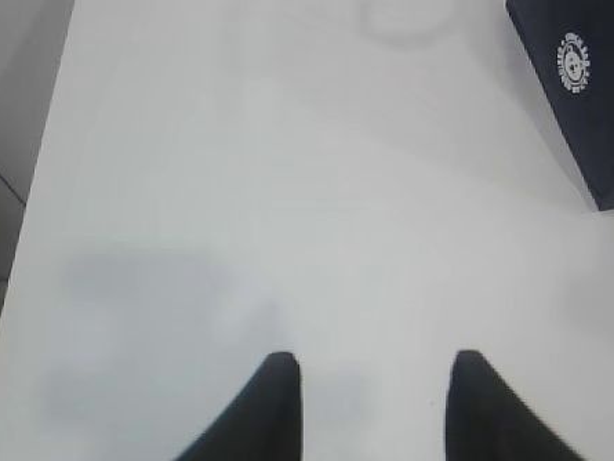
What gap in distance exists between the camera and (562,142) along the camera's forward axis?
0.407m

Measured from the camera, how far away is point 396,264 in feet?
1.257

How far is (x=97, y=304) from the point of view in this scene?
16.00 inches

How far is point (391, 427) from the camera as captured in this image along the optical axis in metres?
0.332

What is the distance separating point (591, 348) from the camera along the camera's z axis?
0.334 meters

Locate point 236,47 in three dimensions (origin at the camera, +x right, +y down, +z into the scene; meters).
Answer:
(-0.052, -0.137, 0.514)

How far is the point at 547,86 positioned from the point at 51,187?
32.7cm

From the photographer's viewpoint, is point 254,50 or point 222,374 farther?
point 254,50

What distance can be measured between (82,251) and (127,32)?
20.5 cm

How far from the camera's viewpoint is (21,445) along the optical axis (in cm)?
36.5

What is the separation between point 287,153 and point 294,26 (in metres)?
0.126

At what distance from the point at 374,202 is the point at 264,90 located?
5.15 inches

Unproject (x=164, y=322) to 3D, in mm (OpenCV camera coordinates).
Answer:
(-79, 52, 391)

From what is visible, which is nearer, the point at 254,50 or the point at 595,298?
the point at 595,298

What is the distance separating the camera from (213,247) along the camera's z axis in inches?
16.32

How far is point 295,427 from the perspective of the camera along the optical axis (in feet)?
0.373
